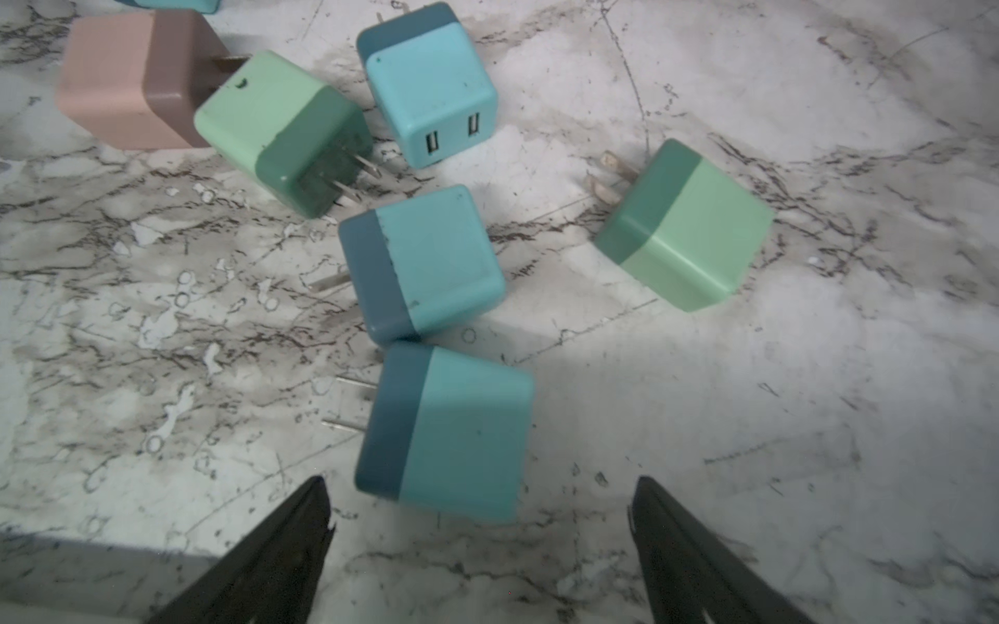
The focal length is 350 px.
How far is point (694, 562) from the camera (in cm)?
7.1
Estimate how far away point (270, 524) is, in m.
0.074
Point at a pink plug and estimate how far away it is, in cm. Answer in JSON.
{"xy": [107, 81], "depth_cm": 12.2}
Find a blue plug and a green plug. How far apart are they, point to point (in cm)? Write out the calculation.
Blue plug: pixel (448, 432), depth ≈ 9.8 cm
Green plug: pixel (282, 136), depth ≈ 11.8 cm
Offset in the image plane ≈ 10.4 cm
Depth offset = 11.8 − 9.8 = 2.0 cm
Total distance = √(offset in the image plane² + depth offset²) = √(10.4² + 2.0²) = 10.6 cm
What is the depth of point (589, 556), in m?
0.116
